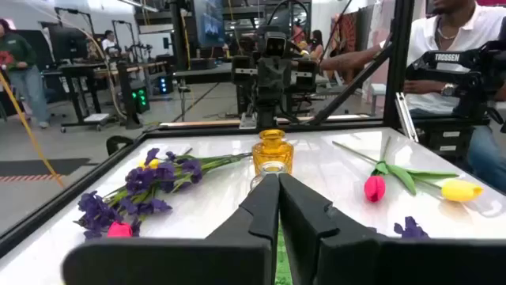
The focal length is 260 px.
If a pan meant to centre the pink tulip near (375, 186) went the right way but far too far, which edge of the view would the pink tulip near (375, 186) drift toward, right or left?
Left

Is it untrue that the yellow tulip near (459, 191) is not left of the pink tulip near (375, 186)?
No

